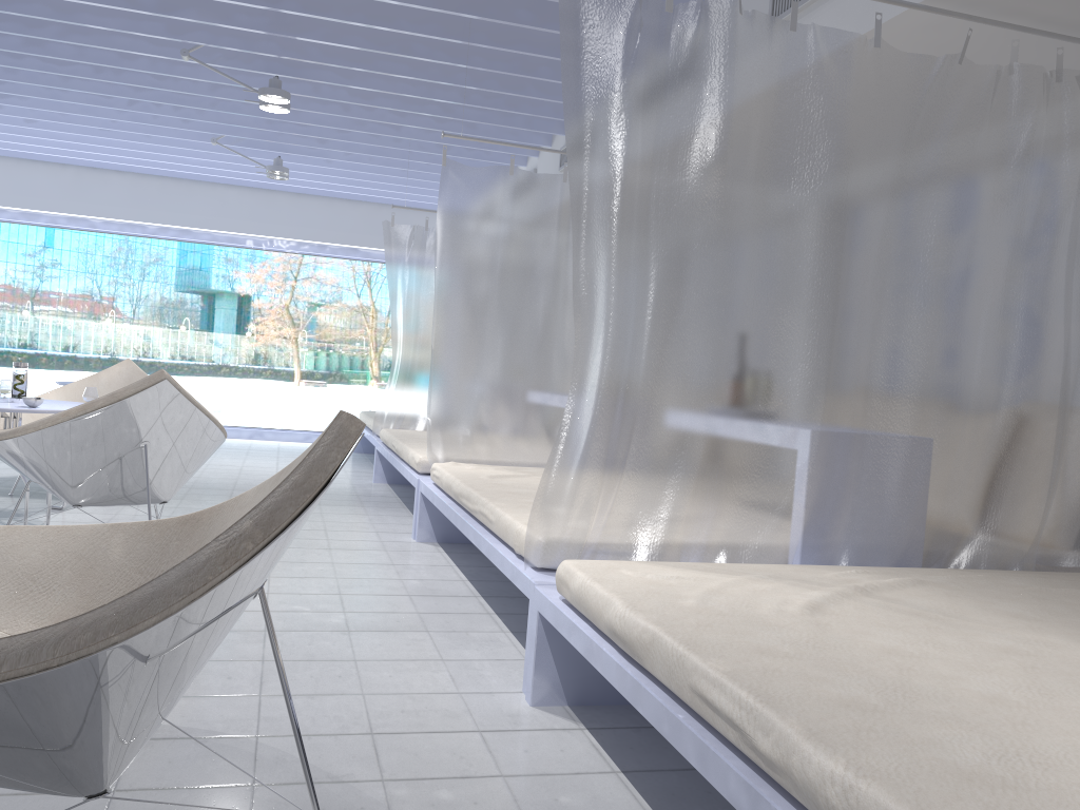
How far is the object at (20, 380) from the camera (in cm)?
429.9
